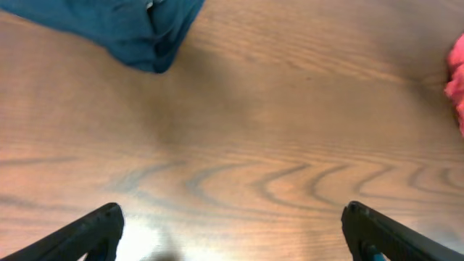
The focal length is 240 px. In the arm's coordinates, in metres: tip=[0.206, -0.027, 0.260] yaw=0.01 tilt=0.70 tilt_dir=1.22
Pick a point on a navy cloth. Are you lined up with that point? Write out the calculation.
Navy cloth: pixel (139, 27)
Going straight down, the gripper lands at: (179, 186)
Error right in the image ≈ -0.066 m
Error up in the image ≈ 0.197 m
Image right, in the arm's axes = (cos(yaw), sin(yaw)) = (cos(0.01), sin(0.01)) = (1.000, 0.010)
Image up, in the arm's axes = (-sin(yaw), cos(yaw)) = (-0.010, 1.000)
Move = error right * image right + error up * image up = -0.066 * (1.000, 0.010) + 0.197 * (-0.010, 1.000) = (-0.068, 0.196) m
New position = tip + move = (0.206, -0.027) + (-0.068, 0.196) = (0.138, 0.169) m
Length of the move = sqrt((-0.068)^2 + 0.196^2) = 0.207 m
Lined up (within 0.02 m)? 0.207 >= 0.02, so no
